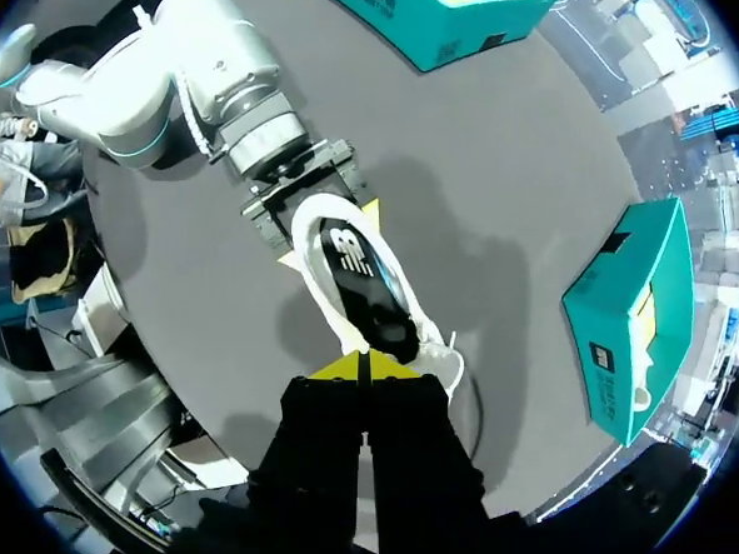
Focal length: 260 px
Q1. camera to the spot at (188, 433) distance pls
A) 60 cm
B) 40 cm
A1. A

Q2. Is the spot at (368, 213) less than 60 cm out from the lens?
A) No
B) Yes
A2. B

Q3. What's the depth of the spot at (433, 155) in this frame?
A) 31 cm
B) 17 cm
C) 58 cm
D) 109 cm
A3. A

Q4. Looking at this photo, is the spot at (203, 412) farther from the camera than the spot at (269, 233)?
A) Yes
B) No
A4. A

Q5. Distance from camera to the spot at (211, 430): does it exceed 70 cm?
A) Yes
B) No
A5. B

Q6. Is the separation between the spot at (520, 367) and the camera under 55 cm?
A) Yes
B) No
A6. A

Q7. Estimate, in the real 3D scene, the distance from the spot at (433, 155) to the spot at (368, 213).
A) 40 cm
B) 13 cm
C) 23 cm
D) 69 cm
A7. B

